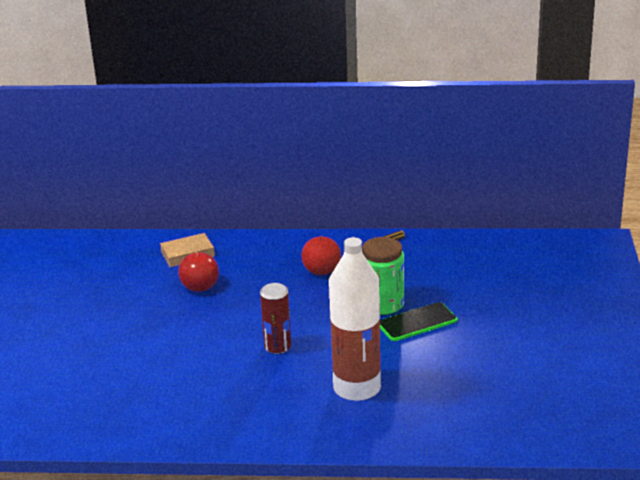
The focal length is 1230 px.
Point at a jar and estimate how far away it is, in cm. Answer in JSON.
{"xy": [387, 270], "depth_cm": 242.1}
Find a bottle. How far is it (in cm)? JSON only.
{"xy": [355, 325], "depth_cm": 216.5}
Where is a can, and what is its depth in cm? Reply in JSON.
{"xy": [275, 318], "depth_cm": 233.5}
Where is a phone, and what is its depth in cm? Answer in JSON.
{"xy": [417, 321], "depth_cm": 244.3}
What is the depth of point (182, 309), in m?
2.527
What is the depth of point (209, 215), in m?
2.970
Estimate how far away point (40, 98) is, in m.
2.836
